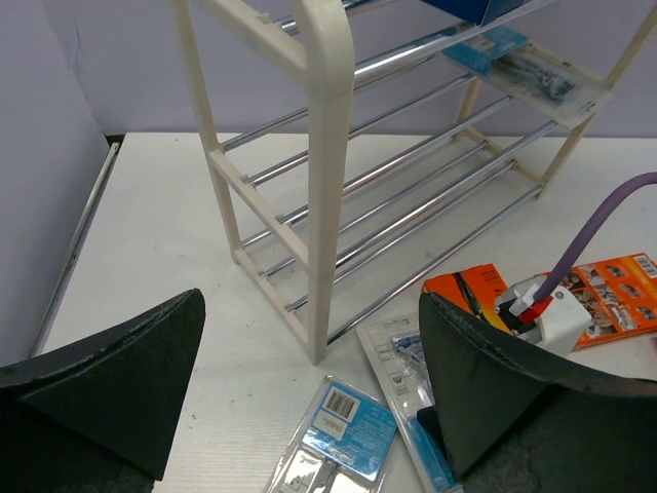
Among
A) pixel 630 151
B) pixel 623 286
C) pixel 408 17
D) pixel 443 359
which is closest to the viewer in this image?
pixel 443 359

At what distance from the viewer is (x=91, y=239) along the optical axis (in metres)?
0.557

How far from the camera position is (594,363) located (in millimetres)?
478

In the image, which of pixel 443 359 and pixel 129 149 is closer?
pixel 443 359

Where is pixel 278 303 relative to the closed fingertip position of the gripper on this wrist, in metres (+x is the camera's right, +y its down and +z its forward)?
(-0.051, 0.045, 0.330)

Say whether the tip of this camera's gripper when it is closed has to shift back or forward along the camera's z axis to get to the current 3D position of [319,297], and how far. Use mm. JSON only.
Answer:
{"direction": "forward", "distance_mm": 190}

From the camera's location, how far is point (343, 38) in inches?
6.66

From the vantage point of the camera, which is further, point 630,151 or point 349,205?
point 630,151

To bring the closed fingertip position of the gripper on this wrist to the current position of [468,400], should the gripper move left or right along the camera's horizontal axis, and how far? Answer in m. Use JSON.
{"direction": "right", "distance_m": 0.040}

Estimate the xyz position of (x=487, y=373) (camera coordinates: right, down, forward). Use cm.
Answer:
(3.6, 2.7, 8.8)

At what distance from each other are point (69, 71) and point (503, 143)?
71.4 cm

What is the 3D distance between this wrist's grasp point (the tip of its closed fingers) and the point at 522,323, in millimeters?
183

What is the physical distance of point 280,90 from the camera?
64.2 cm

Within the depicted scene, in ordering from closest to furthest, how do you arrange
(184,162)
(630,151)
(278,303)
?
(278,303) → (184,162) → (630,151)

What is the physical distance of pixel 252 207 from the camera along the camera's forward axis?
353 mm

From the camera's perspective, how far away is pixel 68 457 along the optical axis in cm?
7.0

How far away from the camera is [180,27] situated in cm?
29.2

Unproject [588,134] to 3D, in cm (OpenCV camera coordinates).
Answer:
(47.7, -21.2, 72.4)

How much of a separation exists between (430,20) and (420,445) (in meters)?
0.549

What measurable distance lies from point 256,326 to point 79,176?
38.8cm

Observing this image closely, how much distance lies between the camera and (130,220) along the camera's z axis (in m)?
0.579

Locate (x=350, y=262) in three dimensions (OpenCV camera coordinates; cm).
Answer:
(3.3, 1.5, 54.9)

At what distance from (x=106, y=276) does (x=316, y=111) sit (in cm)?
44.8

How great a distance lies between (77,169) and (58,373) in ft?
2.155

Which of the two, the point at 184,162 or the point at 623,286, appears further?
the point at 184,162

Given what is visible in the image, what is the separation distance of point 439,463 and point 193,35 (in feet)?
1.396

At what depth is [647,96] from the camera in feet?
2.188
